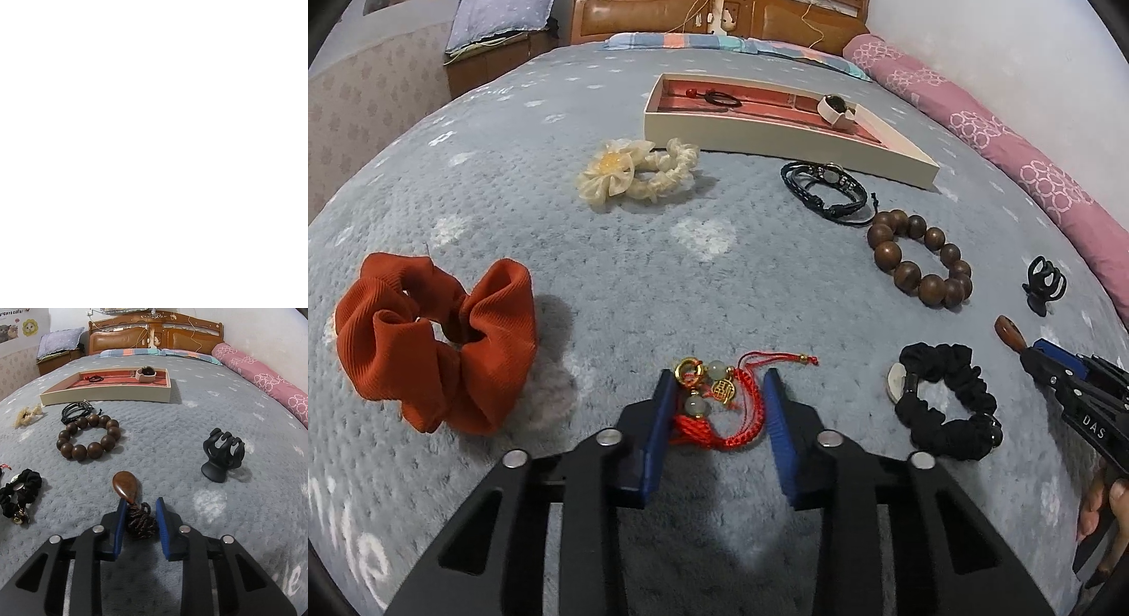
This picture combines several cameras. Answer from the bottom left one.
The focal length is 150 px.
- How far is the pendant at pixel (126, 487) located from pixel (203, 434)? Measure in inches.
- about 5.6 in
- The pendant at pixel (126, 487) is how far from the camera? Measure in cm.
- about 13.3 cm
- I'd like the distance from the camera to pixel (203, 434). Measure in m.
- about 0.211 m
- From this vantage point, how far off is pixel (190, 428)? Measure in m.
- about 0.222 m
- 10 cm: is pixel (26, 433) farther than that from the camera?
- yes
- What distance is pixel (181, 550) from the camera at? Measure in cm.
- about 6.2 cm
